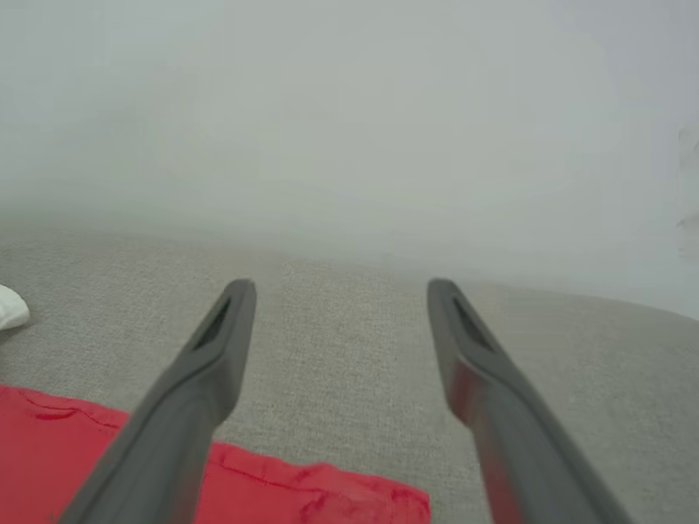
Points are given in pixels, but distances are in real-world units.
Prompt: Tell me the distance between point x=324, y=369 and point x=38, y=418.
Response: 17.1 cm

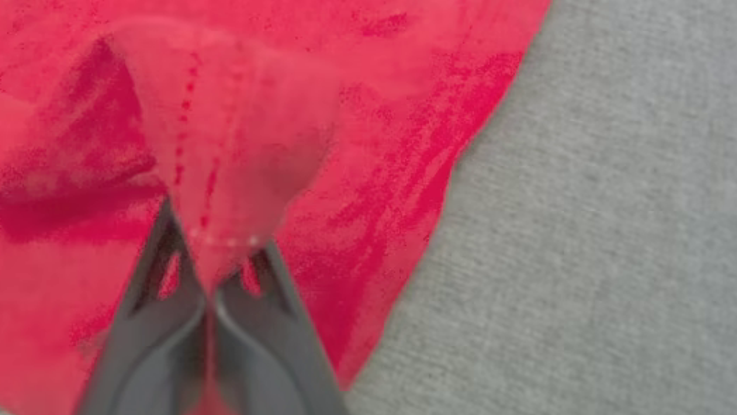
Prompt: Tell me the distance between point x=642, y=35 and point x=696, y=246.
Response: 7.0 cm

